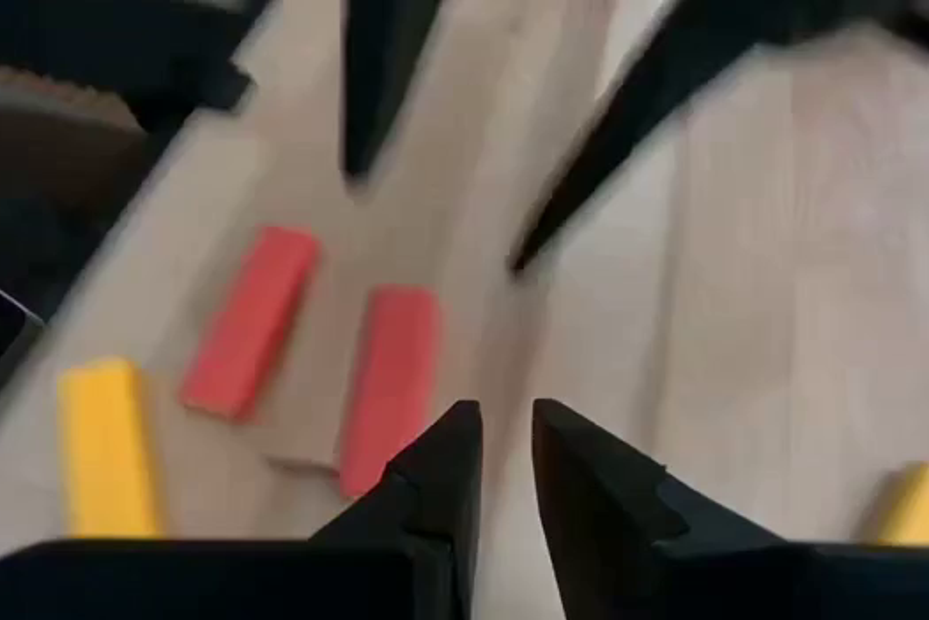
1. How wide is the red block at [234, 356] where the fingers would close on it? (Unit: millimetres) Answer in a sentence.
It measures about 25 millimeters.
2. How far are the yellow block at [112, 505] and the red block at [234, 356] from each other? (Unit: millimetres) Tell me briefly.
Around 58 millimeters, point to point.
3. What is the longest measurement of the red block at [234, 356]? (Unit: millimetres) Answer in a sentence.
It comes to about 75 millimeters.
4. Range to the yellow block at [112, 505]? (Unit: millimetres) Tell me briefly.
Around 174 millimeters.
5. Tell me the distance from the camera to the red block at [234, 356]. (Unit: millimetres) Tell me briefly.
199 millimeters from the camera.
